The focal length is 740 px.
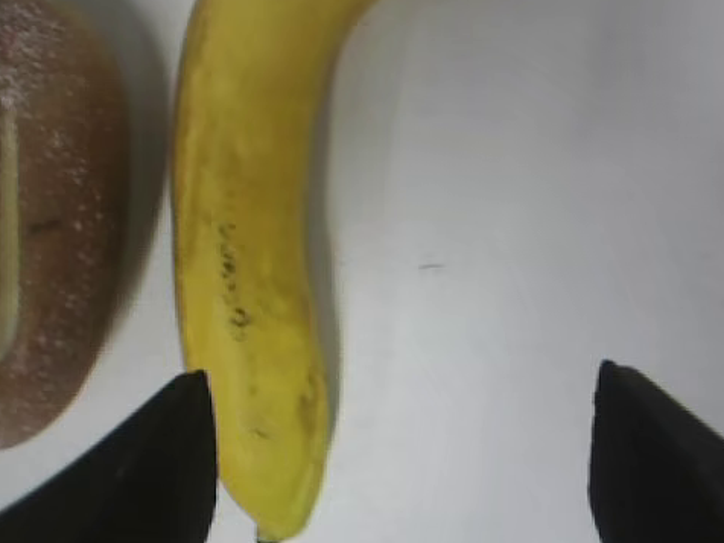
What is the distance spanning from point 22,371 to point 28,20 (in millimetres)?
86

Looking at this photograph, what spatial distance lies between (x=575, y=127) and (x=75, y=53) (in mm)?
140

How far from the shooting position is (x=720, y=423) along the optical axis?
0.237 meters

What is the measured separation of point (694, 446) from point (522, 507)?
0.547 ft

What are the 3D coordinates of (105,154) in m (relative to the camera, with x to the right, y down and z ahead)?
(-0.066, -0.030, 0.199)

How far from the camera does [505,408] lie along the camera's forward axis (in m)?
0.240

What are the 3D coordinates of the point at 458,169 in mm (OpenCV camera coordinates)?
(30, -31, 226)

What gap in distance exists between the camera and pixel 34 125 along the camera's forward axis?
183 mm

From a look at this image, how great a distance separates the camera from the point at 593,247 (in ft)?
0.750

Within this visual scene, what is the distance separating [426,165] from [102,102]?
3.61 inches

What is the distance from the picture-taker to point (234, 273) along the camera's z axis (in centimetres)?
19.9

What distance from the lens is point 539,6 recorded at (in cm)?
21.6

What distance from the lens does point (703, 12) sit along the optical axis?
0.702 feet

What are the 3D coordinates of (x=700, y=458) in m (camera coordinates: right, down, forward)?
(0.040, 0.022, 0.087)

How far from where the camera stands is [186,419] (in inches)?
4.16

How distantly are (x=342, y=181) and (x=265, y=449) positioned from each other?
82 millimetres

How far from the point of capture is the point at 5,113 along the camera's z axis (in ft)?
0.589
